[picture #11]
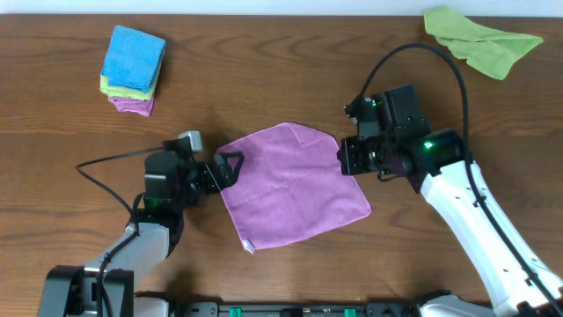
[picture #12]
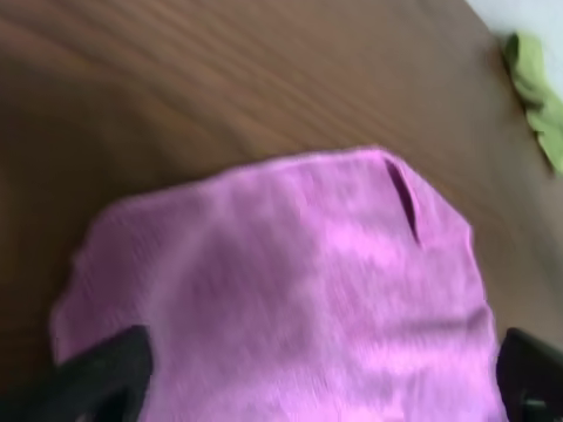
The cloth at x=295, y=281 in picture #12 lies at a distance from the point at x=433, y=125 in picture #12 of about 23.4 cm.
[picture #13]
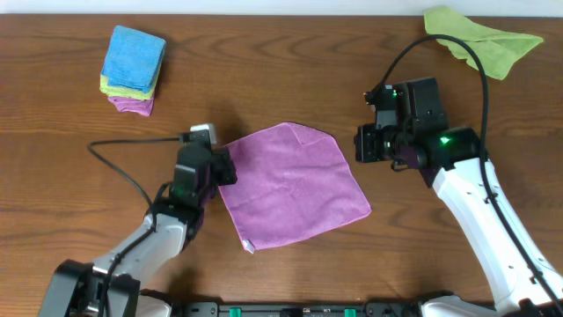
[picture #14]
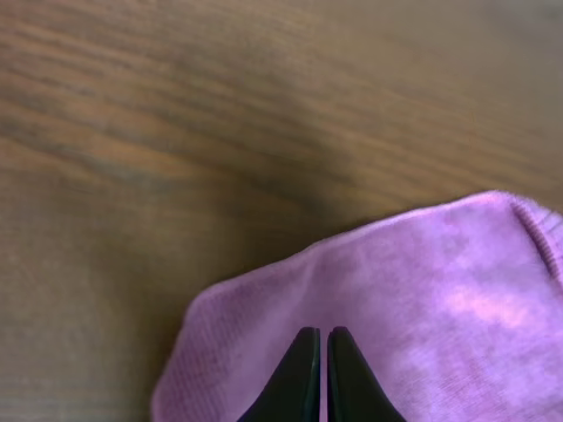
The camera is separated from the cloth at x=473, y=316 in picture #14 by 18.8 cm.
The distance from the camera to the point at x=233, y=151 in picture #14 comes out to 18.5 cm.
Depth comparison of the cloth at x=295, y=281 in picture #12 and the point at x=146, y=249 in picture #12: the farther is the cloth at x=295, y=281 in picture #12.
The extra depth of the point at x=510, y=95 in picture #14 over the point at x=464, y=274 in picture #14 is 7.3 cm.
